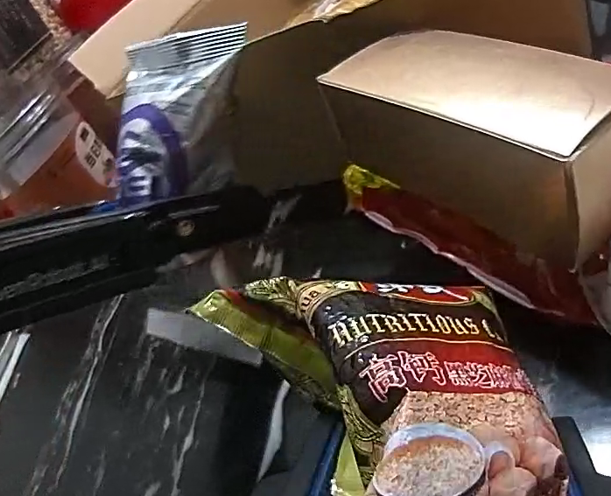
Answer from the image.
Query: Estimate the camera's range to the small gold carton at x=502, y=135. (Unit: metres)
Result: That's 0.115 metres.
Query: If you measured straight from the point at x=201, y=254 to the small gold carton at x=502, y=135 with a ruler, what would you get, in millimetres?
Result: 108 millimetres or so.
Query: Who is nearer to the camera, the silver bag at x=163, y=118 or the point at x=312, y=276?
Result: It looks like the silver bag at x=163, y=118 is nearer.
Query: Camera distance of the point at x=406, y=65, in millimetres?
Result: The camera is 159 millimetres from the point at x=406, y=65.
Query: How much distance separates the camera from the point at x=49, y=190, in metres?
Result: 0.333 metres, roughly.
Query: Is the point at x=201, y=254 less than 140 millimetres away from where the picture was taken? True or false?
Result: false
